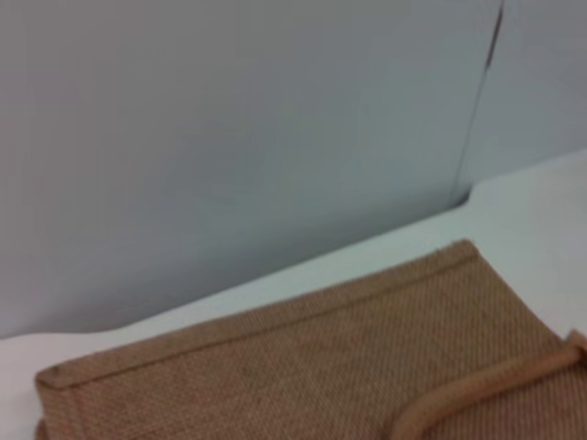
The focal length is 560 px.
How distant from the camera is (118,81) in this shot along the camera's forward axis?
274 mm

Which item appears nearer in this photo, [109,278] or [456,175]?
[109,278]

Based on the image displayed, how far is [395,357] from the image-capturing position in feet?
0.919

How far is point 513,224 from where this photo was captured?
1.481ft

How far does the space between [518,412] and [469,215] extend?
0.729 ft

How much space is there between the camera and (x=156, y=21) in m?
0.271

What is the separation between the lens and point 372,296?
0.312m

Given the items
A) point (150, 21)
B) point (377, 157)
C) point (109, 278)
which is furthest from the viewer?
point (377, 157)

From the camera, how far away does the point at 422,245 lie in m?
0.417

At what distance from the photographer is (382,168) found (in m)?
0.424

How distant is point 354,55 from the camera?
0.353 metres

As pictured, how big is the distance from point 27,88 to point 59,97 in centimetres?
1.4

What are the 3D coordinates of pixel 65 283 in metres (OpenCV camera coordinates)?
(-0.124, 0.034, 0.315)

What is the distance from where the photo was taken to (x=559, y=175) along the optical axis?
0.533 metres

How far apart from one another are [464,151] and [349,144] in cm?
13.5

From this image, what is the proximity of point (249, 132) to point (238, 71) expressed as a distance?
0.039 meters

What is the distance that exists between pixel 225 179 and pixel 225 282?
0.275 ft

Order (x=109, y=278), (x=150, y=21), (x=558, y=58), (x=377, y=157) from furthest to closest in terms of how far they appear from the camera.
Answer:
(x=558, y=58)
(x=377, y=157)
(x=109, y=278)
(x=150, y=21)

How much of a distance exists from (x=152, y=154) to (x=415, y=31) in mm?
195

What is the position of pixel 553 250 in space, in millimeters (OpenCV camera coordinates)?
(198, 21, 420)

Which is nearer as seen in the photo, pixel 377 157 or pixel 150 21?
pixel 150 21

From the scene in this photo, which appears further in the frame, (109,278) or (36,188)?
(109,278)

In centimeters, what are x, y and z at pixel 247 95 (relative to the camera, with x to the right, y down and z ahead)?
(-2.3, -7.3, 32.2)
